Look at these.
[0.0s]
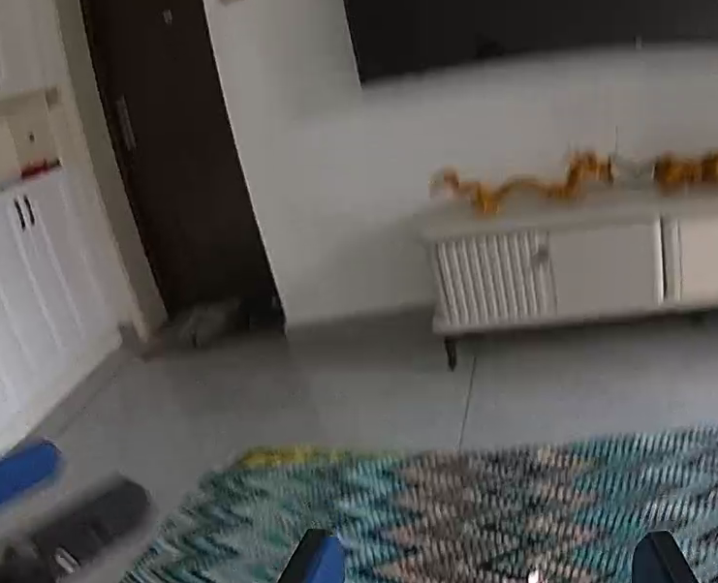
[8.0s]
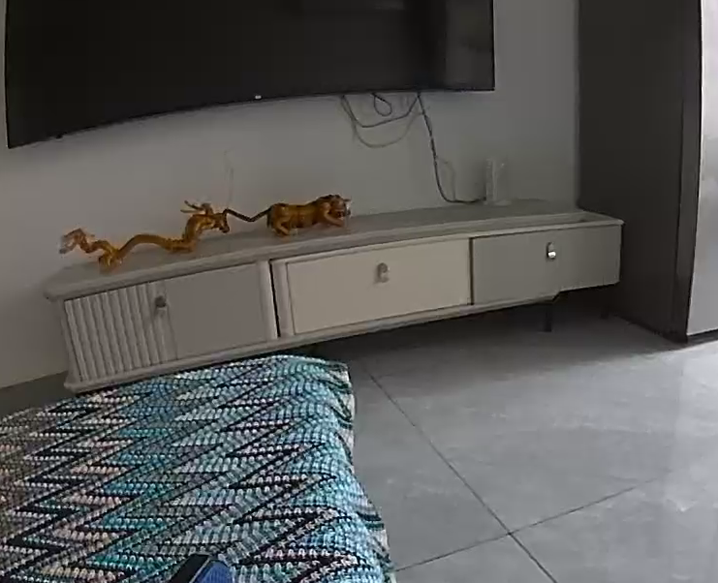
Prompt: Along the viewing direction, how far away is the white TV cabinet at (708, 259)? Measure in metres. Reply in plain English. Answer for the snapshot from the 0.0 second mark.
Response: The white TV cabinet at (708, 259) sits 1.36 m from the camera.

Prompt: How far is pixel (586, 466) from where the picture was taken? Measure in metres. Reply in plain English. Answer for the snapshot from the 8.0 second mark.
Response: Seen from the camera, pixel (586, 466) lies at a depth of 1.15 m.

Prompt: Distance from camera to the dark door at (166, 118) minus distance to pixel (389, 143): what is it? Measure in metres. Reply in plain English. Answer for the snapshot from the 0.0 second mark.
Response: The depth gap between pixel (389, 143) and the farther dark door at (166, 118) is 0.81 m.

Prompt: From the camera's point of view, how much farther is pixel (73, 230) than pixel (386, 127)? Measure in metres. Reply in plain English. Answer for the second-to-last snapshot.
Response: Taking pixel (386, 127) as the reference, pixel (73, 230) is farther away by 0.85 m.

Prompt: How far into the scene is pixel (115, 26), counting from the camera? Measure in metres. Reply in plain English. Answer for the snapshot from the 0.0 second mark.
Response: Along the camera's viewing axis, pixel (115, 26) is 2.48 m out.

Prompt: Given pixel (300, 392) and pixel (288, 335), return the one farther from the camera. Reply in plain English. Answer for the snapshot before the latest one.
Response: Of pixel (300, 392) and pixel (288, 335), the more distant from the viewpoint is pixel (288, 335).

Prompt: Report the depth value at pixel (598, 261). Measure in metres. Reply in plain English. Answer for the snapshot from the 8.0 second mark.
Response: The camera is separated from pixel (598, 261) by 1.91 m.

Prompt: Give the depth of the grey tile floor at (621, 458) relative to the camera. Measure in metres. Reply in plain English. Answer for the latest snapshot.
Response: The camera sees the grey tile floor at (621, 458) at a depth of 1.16 m.

